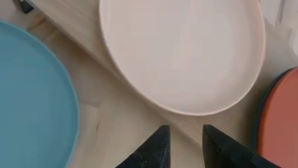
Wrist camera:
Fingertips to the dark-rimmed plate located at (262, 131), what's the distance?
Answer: 0.156 metres.
